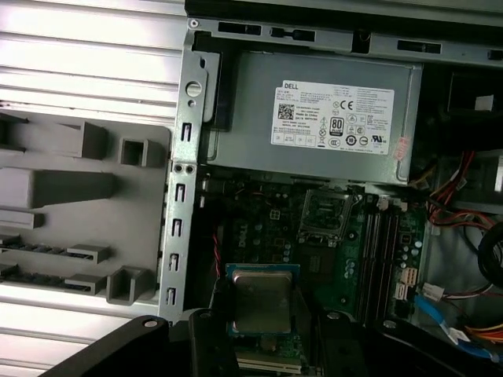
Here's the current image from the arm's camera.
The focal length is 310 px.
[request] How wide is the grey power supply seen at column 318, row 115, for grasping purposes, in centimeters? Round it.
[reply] About 8 centimeters.
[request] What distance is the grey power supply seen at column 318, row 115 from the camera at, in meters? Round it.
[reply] The grey power supply seen at column 318, row 115 sits about 0.20 meters away.
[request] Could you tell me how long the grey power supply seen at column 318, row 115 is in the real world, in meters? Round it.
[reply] Around 0.12 meters long.
